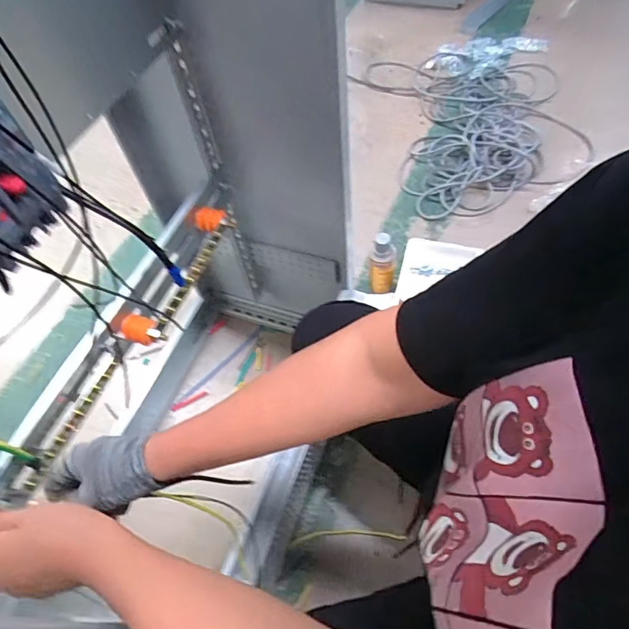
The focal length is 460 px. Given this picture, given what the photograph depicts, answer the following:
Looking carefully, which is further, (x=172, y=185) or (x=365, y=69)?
(x=365, y=69)

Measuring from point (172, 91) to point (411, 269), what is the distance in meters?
0.646

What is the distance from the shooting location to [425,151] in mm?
1331

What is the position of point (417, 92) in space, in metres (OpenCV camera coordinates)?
(0.327, -0.703, 1.460)

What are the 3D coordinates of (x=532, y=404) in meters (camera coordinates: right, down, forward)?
(0.110, 0.045, 0.234)

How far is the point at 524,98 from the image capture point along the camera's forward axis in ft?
4.565

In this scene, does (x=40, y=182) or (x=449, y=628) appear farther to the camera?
(x=40, y=182)

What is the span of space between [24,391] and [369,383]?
0.995m

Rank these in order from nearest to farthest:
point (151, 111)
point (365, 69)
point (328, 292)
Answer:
point (151, 111), point (328, 292), point (365, 69)

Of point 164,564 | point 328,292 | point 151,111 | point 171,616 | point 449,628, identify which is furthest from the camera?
point 328,292

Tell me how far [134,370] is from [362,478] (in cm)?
51.9

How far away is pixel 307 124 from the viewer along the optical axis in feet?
2.187

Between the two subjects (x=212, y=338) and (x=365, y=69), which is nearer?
(x=212, y=338)

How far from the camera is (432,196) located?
1.220m

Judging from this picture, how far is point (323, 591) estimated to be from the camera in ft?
2.522

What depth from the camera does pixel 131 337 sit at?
58.9 centimetres

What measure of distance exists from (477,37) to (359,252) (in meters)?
1.028

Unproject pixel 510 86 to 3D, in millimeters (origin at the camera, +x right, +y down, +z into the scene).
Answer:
(612, -712, 1441)

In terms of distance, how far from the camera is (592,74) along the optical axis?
1422 mm

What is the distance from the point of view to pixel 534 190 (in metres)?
1.197

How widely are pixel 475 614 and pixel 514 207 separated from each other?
111.9 centimetres

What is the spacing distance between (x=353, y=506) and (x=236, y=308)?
1.695 feet

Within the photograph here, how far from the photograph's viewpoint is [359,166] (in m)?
1.312
